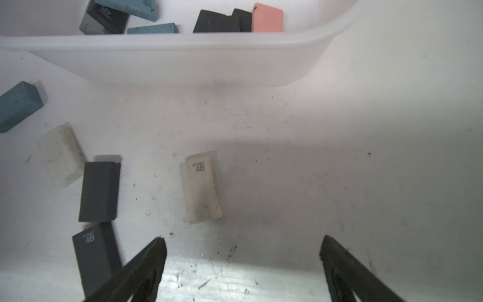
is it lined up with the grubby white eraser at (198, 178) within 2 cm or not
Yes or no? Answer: No
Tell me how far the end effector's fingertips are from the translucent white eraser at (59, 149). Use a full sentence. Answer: The gap between the jaw tips and the translucent white eraser at (59, 149) is about 17.0 cm.
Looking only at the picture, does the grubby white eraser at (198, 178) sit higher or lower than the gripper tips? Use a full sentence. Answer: The grubby white eraser at (198, 178) is higher in the picture.
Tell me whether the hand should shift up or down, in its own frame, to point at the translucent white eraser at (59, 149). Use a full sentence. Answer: In the tool frame, the vertical direction toward the translucent white eraser at (59, 149) is up.
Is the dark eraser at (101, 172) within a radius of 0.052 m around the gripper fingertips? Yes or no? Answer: No
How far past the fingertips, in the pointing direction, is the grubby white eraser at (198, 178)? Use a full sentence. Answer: For the fingertips to be even with the grubby white eraser at (198, 178), the arm must advance 4.5 cm.
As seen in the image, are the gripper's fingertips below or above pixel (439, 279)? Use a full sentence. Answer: The gripper's fingertips appear above pixel (439, 279) in the image.
